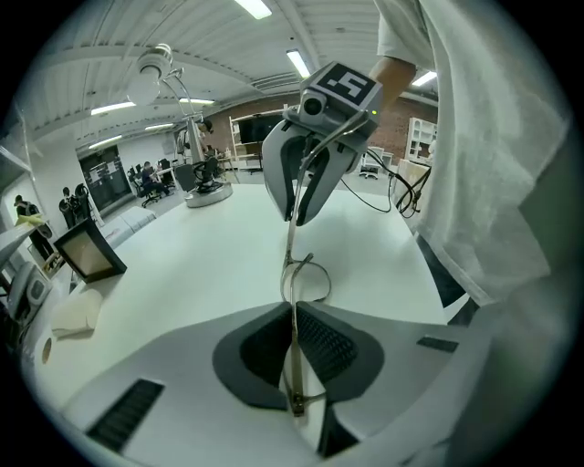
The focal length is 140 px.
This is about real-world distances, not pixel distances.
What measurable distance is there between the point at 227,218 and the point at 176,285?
16.5 cm

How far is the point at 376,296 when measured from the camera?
0.122 meters

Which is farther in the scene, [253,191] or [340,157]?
[253,191]

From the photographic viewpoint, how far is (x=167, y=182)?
3.238 metres

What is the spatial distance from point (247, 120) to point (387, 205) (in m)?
4.838

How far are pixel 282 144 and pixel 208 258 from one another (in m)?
0.176

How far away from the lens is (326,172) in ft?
0.412

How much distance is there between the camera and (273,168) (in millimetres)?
122

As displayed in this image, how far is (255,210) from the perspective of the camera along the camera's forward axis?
0.297 metres

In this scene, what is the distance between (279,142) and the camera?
12.5 cm

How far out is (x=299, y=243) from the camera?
0.657 feet

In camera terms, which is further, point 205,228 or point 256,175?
point 256,175

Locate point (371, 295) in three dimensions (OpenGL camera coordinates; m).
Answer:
(0.085, -0.068, -0.124)

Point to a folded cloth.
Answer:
(78, 314)

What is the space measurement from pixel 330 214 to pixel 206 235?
0.236 meters

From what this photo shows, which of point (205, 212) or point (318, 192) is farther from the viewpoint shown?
point (205, 212)

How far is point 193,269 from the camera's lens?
16.2 cm

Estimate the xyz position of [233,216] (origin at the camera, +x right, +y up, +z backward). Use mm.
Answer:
(-121, 30, -278)
